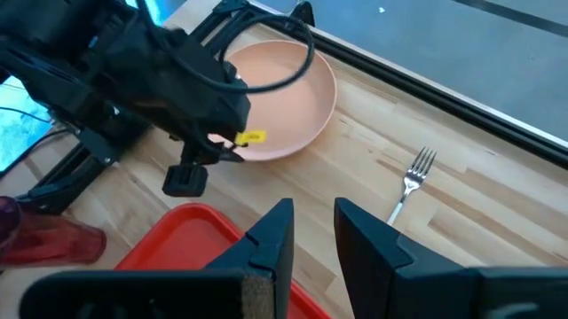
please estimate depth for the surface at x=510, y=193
41.4 centimetres.
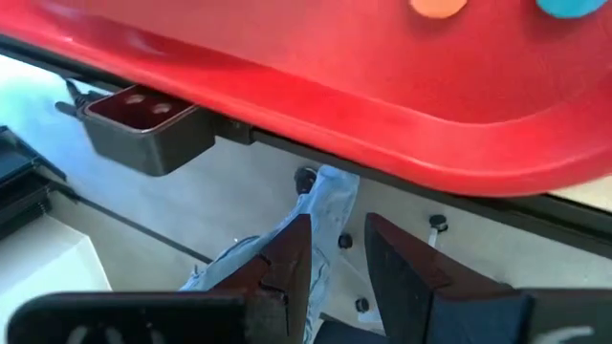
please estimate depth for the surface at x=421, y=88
13.1 centimetres.
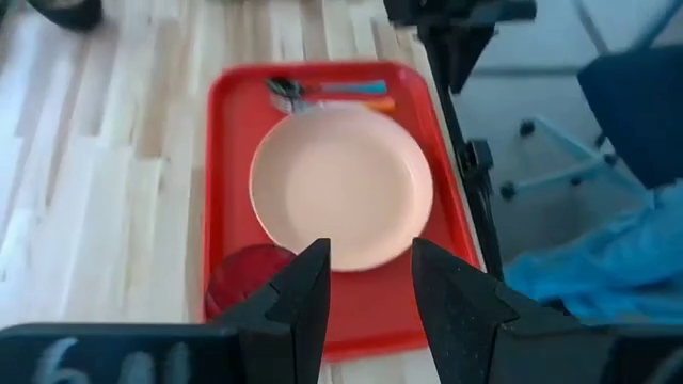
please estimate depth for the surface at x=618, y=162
161.7 centimetres.
